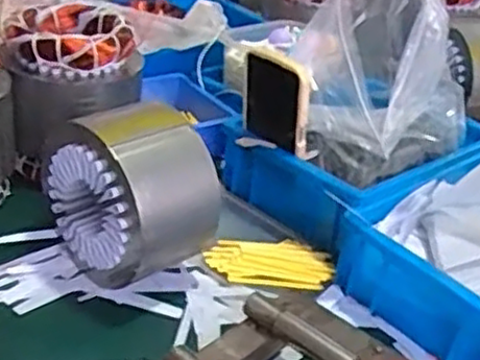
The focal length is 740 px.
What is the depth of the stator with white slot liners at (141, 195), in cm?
67.6
